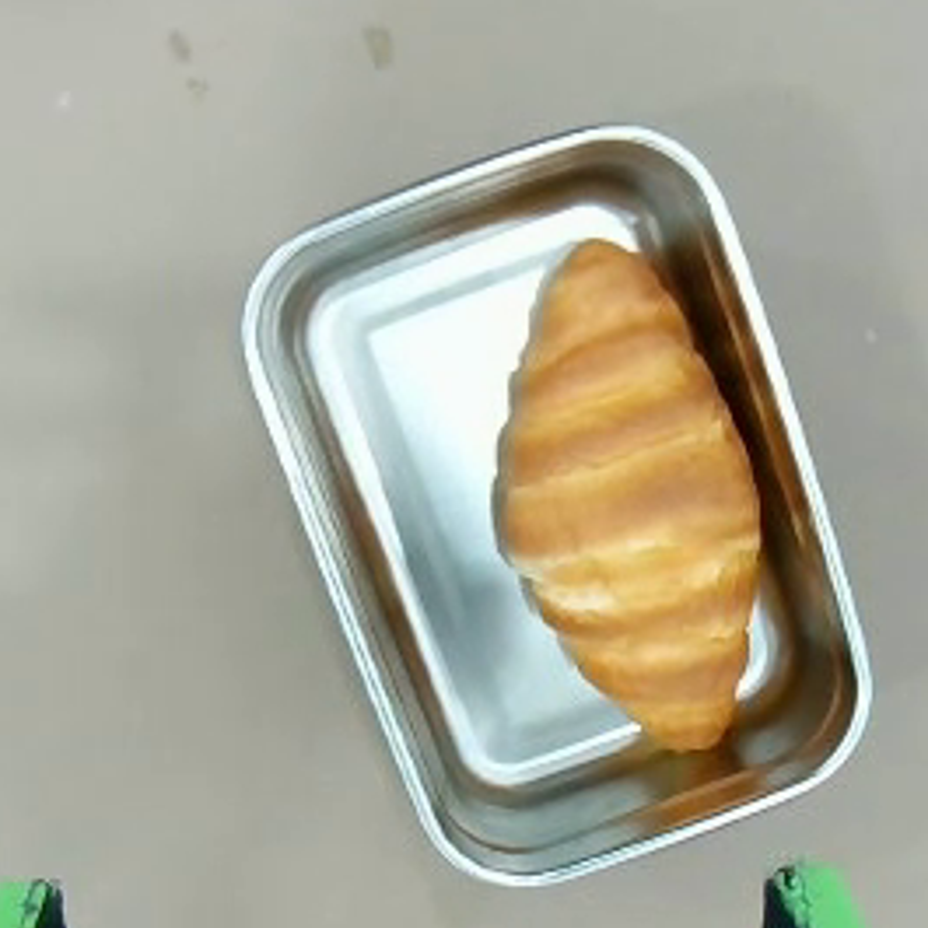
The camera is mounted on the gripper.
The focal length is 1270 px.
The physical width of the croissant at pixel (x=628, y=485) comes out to 2.7 inches.
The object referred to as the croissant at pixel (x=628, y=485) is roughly 5.0 inches long.
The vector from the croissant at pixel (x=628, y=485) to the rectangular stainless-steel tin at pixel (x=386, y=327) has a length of 3.4 inches.
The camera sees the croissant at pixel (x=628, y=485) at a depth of 12.9 inches.
